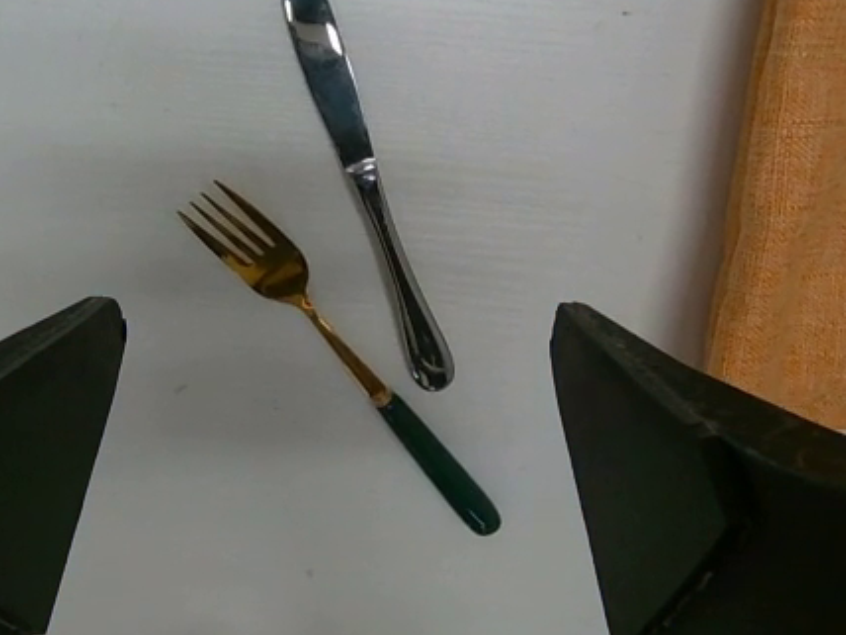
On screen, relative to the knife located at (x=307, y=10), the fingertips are lower.
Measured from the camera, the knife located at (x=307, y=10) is 26 centimeters away.
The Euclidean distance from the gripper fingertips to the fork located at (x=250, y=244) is 14 centimeters.
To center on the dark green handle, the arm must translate right.
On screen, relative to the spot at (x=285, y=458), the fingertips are higher.
